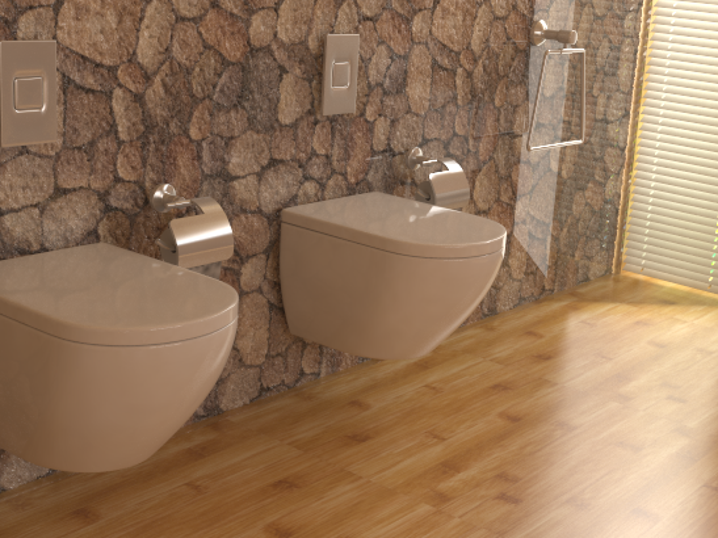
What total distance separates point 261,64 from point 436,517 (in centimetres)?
110

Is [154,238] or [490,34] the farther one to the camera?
[490,34]

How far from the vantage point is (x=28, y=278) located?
2.23 metres

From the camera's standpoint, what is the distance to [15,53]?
2241mm

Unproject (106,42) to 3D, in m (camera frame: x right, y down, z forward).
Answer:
(-0.51, -0.46, 2.40)

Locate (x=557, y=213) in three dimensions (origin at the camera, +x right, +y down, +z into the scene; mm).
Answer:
(674, -190, 3918)

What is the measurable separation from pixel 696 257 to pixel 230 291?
2449 millimetres

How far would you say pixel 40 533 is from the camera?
7.73 ft

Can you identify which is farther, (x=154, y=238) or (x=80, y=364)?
(x=154, y=238)

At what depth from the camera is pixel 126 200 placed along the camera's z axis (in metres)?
2.53

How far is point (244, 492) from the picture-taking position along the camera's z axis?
8.37 feet

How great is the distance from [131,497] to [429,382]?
98cm

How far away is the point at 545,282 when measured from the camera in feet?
13.0

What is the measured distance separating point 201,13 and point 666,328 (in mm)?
1967

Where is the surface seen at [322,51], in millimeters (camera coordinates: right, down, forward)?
(-89, -535, 2873)

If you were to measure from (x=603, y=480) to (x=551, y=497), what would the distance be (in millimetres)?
165

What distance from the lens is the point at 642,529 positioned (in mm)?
2458

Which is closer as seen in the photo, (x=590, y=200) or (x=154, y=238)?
(x=154, y=238)

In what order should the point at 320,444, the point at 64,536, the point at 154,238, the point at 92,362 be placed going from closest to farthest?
the point at 92,362 < the point at 64,536 < the point at 154,238 < the point at 320,444

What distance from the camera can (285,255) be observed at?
290 cm

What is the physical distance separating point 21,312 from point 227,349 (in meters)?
0.36

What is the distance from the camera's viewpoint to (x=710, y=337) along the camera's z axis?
12.2 ft

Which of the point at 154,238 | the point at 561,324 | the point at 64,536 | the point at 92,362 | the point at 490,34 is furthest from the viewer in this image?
the point at 561,324
